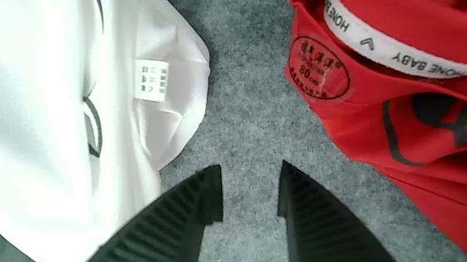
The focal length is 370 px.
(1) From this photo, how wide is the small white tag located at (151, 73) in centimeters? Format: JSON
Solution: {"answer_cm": 1.0}
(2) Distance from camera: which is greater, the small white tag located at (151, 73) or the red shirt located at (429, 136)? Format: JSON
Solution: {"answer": "red shirt"}
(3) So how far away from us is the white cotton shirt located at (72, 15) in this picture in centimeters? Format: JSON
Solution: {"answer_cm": 12.1}
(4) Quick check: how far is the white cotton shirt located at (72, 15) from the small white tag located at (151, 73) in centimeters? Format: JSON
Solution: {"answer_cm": 3.2}
